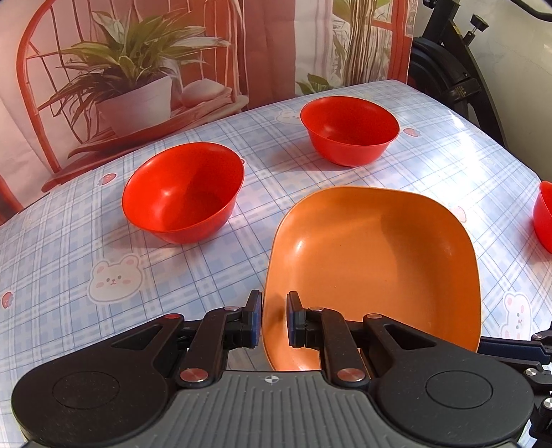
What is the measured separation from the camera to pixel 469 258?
0.490ft

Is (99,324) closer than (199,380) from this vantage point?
No

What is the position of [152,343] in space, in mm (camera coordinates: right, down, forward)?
(-39, 37, 72)

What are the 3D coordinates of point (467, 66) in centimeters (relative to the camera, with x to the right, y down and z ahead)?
(55.8, -46.8, 52.3)

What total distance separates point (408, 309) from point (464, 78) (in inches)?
30.53

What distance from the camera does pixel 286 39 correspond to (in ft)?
1.478

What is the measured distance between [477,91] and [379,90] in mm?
402

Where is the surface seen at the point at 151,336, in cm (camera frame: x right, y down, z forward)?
(-4.3, 3.9, 7.9)

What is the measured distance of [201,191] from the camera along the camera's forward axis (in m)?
0.283

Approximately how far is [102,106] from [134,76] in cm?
7.8

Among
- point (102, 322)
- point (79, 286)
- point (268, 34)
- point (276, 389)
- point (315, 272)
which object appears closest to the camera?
point (276, 389)

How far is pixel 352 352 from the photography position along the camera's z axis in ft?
0.221

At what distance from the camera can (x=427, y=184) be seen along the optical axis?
0.287 m

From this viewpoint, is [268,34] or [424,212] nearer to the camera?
[424,212]

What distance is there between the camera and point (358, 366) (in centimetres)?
5.9

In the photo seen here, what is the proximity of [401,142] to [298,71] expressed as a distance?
0.316 metres

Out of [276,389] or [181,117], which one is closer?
[276,389]

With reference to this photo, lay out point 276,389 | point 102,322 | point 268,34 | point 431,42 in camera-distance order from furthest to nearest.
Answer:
point 431,42
point 268,34
point 102,322
point 276,389

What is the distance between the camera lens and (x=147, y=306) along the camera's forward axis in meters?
0.207

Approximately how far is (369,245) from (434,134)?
30.5 centimetres

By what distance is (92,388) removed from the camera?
0.043 metres

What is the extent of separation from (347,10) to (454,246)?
1.851ft

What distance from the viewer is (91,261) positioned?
0.236 meters
